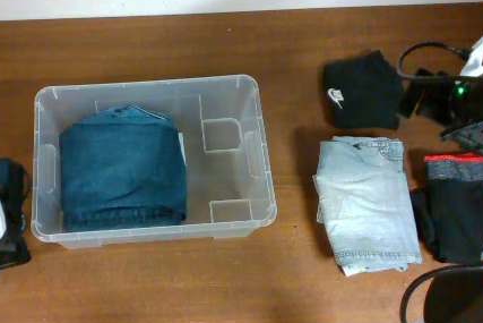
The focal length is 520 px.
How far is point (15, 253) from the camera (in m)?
0.827
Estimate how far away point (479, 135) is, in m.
0.658
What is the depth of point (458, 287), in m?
0.470
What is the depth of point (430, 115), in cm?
66.2
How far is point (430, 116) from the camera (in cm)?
66.2
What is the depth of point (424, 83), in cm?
69.0
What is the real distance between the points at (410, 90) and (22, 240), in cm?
63.7
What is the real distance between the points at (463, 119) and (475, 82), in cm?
5.4
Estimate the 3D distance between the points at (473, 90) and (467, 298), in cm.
27.0
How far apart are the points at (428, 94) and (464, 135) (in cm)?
6.9
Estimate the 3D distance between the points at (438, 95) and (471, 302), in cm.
31.9
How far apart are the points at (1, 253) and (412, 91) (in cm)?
62.3
